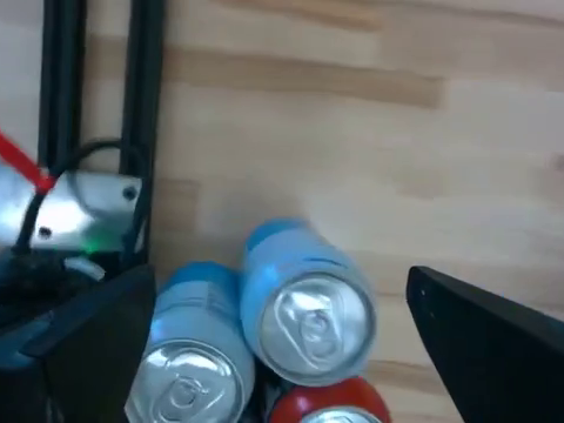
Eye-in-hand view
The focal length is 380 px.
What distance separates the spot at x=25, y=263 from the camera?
Close to 6.3 in.
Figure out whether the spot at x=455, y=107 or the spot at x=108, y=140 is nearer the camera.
It's the spot at x=108, y=140.
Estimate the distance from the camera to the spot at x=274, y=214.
Somewhere near 11.2 in.
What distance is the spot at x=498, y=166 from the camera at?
The depth is 11.8 in.
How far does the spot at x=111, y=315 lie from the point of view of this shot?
It's about 3.0 in away.
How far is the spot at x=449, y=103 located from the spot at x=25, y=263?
11.4 in or so.
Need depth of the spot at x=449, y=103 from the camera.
The spot at x=449, y=103 sits about 11.4 in away.
